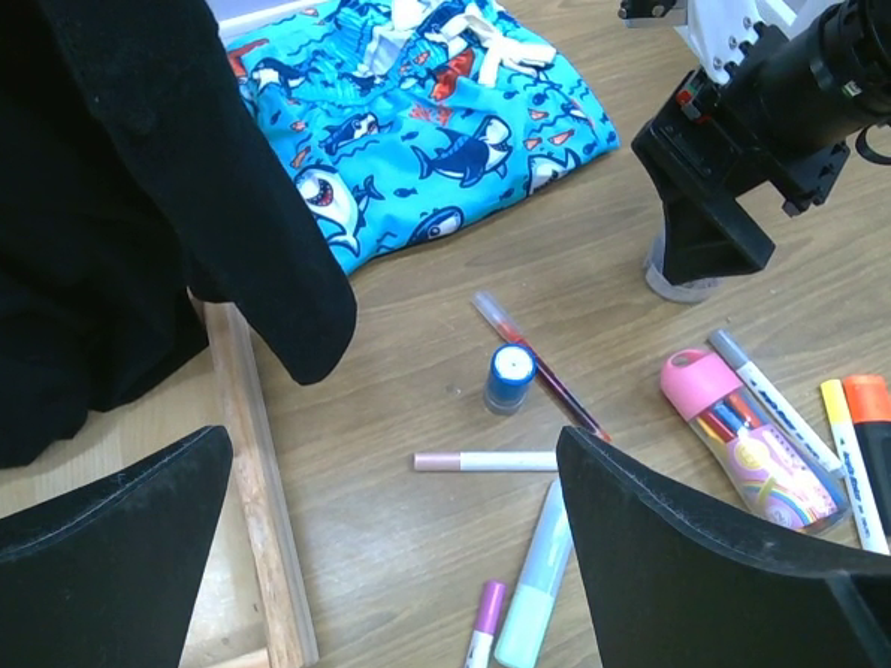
Operator: In image terms, is the white marker at column 836, row 404 left of the end effector?
Robot: no
Operator: How far do the fingertips need to slide left or right to match up with the white pen at column 796, row 426? Measure in centimeters.
Robot: right 26.2 centimeters
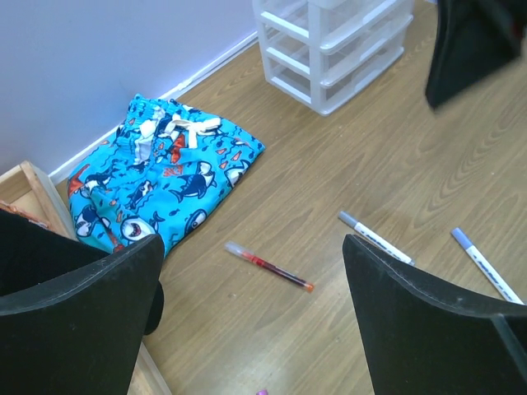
Operator: In image terms, is the white pen at column 347, row 218 left of the end effector?
Robot: no
Operator: How far do the fingertips need to slide left or right to match up with the blue patterned cloth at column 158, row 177? Measure in centimeters.
Robot: left 16.7 centimeters
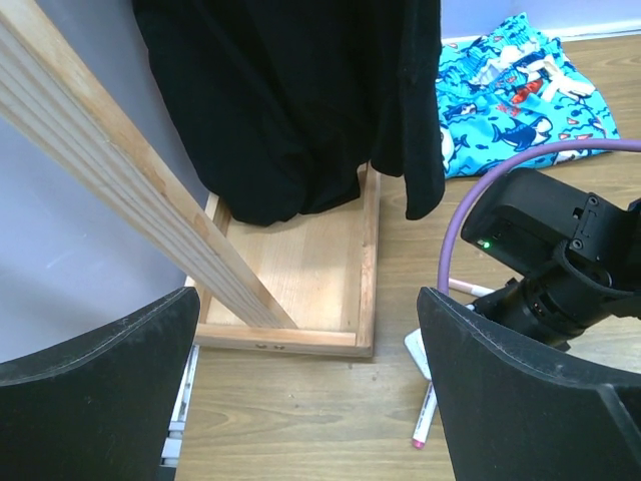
Operator: In image terms, is the white pen at column 419, row 438 left of the end effector?
Robot: no
